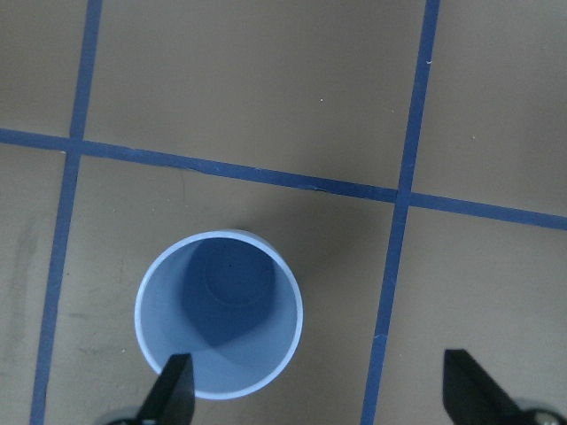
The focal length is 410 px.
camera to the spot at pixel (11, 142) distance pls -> 282 millimetres
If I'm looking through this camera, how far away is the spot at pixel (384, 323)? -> 297 millimetres
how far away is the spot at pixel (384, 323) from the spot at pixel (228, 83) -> 204 millimetres
